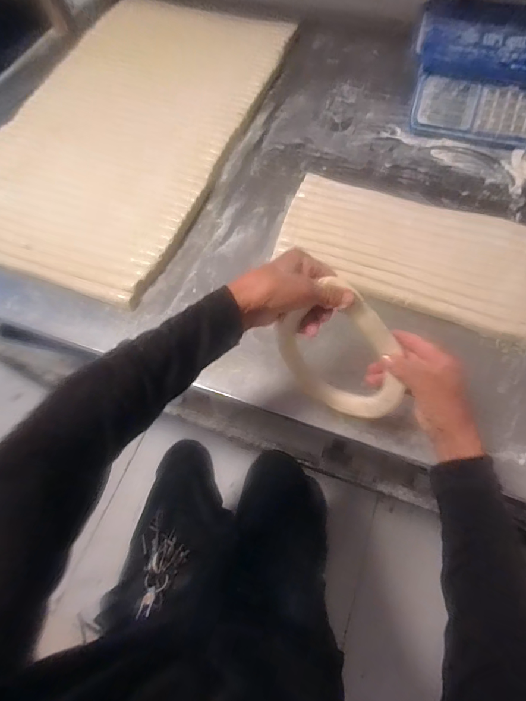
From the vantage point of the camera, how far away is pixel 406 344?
1.522 feet

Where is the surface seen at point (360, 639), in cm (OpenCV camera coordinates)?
(28.0, 82.9, 113.1)

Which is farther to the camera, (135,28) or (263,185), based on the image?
(135,28)

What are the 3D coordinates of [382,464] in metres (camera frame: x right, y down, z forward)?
(0.268, 0.255, 0.883)

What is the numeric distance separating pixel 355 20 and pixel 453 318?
96.4cm

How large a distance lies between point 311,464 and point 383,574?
22.87 inches

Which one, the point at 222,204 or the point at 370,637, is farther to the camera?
the point at 370,637

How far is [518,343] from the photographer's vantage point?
0.613 m

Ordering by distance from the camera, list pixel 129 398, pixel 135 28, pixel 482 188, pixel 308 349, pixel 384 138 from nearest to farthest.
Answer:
1. pixel 129 398
2. pixel 308 349
3. pixel 482 188
4. pixel 384 138
5. pixel 135 28

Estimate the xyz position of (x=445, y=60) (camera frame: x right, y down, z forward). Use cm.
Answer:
(37.5, -59.7, 80.8)

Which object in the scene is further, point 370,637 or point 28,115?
point 370,637

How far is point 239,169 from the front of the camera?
835 mm

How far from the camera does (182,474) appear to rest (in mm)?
813

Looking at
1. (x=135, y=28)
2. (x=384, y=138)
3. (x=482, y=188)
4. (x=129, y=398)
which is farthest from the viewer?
(x=135, y=28)

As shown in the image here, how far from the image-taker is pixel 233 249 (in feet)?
2.438

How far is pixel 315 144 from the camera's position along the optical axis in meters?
0.861

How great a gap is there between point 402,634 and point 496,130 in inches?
51.04

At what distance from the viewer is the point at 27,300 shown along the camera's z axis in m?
0.700

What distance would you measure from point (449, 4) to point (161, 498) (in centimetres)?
122.4

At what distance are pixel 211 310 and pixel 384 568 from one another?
115.6 cm

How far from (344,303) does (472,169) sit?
1.964ft

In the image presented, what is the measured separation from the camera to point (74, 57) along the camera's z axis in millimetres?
1029

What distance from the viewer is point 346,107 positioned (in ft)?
3.022
